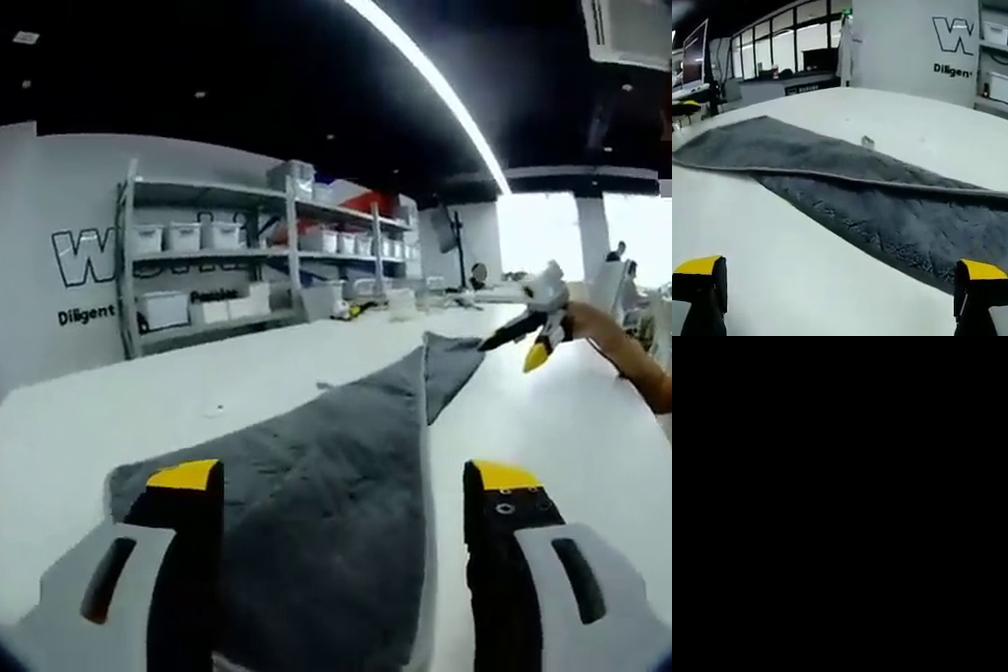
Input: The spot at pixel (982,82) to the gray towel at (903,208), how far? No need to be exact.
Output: 98 inches
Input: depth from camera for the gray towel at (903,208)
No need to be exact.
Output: 8 inches
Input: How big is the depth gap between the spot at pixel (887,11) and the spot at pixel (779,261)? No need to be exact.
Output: 75 inches
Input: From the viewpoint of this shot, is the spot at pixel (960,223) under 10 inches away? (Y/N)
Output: Y
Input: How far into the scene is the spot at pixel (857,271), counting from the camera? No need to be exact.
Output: 6 inches
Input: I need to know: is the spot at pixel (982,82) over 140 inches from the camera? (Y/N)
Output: N
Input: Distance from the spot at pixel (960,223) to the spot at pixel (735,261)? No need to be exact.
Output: 9 inches
